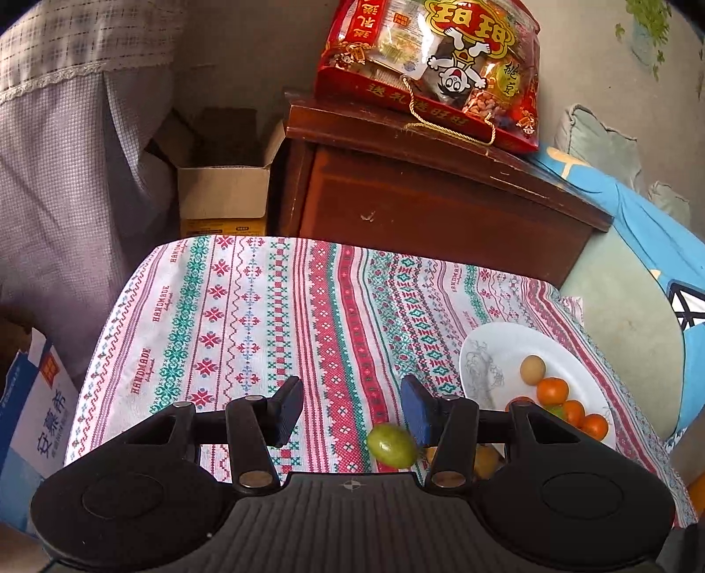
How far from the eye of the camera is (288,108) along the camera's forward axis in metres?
0.24

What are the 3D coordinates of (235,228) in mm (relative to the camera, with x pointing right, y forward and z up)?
(-161, 422, 103)

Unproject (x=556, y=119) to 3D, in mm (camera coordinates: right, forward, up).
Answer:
(521, 627, 473)

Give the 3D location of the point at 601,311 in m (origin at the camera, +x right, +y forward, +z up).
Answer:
(0.394, 0.414, -0.014)

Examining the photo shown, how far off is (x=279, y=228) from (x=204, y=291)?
15.4 centimetres

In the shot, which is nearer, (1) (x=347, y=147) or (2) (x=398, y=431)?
(2) (x=398, y=431)

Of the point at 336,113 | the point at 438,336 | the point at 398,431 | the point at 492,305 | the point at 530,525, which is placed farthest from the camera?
the point at 492,305

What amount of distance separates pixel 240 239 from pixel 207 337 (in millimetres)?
113

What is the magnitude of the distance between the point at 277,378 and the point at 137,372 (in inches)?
4.26

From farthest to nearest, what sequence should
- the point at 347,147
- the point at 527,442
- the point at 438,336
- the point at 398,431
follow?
the point at 438,336, the point at 347,147, the point at 398,431, the point at 527,442

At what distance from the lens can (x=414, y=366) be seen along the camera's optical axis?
277 mm

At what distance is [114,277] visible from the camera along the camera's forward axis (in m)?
0.33

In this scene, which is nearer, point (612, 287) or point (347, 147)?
point (347, 147)

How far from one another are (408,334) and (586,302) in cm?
36.2

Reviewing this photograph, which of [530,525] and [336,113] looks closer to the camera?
[530,525]

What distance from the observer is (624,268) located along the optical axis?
0.37m

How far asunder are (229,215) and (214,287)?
16.1 cm

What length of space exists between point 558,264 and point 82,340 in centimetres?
70.8

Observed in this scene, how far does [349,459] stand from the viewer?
19.9 centimetres

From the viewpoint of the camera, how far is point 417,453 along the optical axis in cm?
20.0

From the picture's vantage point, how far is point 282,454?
0.19m

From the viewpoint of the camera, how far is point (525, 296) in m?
0.43

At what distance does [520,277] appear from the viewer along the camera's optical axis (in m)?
0.42
